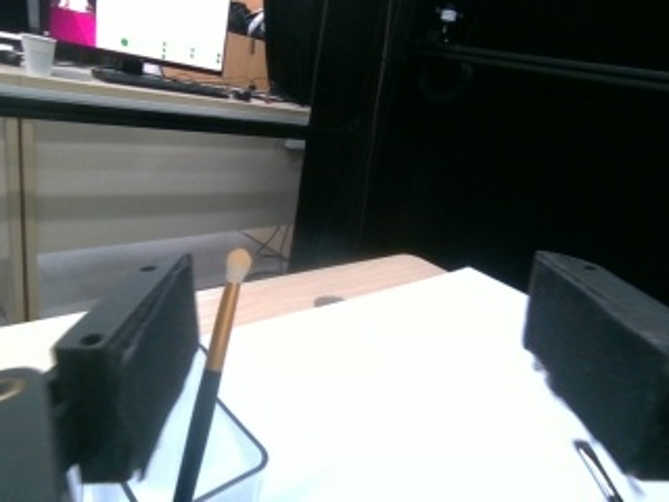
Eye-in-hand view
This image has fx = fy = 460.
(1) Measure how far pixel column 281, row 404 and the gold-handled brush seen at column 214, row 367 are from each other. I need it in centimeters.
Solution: In the real scene, pixel column 281, row 404 and the gold-handled brush seen at column 214, row 367 are separated by 15cm, point to point.
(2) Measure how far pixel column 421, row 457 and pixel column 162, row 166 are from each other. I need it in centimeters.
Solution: In the real scene, pixel column 421, row 457 and pixel column 162, row 166 are separated by 141cm, point to point.
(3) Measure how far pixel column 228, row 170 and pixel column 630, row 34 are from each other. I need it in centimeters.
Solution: In the real scene, pixel column 228, row 170 and pixel column 630, row 34 are separated by 127cm, point to point.
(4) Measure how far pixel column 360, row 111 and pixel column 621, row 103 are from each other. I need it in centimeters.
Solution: In the real scene, pixel column 360, row 111 and pixel column 621, row 103 are separated by 74cm, point to point.
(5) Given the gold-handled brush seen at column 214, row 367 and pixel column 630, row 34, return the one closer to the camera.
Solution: Of the gold-handled brush seen at column 214, row 367 and pixel column 630, row 34, the one in front from the camera's view is the gold-handled brush seen at column 214, row 367.
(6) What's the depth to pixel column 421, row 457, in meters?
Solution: In camera coordinates, pixel column 421, row 457 has a depth of 0.30m.
